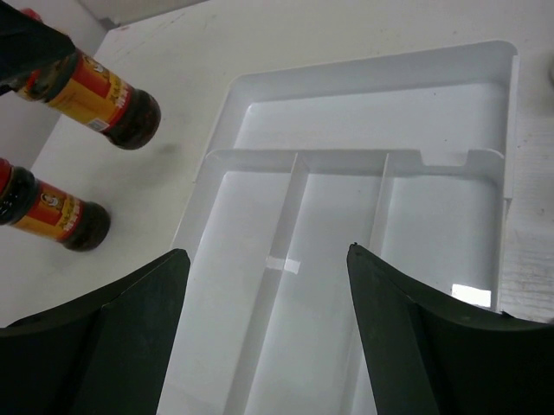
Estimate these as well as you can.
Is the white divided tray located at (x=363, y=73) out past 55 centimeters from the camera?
No

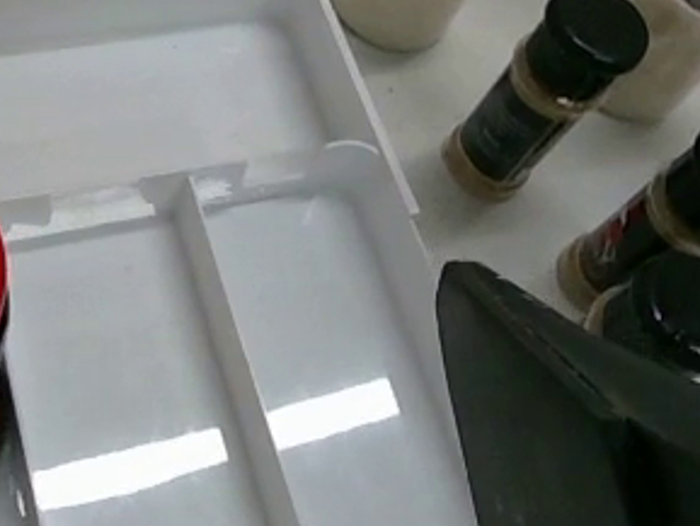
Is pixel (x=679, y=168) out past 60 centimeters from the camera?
No

